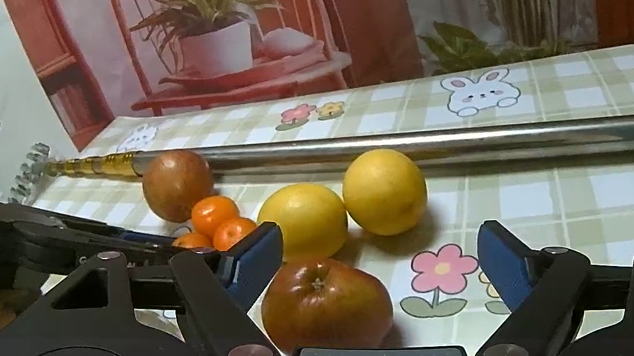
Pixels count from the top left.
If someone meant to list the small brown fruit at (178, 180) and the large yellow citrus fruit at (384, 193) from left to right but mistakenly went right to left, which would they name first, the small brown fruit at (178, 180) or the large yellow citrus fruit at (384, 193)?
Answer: the large yellow citrus fruit
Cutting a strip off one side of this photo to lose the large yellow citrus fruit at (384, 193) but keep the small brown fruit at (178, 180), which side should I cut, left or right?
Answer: right
